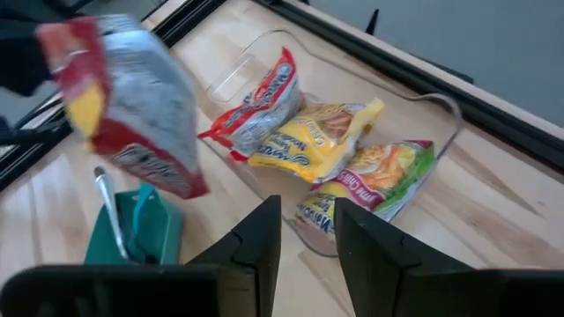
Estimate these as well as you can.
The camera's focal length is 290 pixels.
Closer to the gripper's fingertips: the ramen noodle soup packet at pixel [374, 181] or the small teal tray at pixel [152, 217]?
=> The ramen noodle soup packet
To bring the snack bag at pixel [308, 149] to the small teal tray at pixel [152, 217], should the robot move it toward the left or the right side of the image?
=> Left
Image-space vertical direction needed to move the small teal tray at pixel [152, 217] onto the snack bag at pixel [308, 149]: up or down?
=> Up
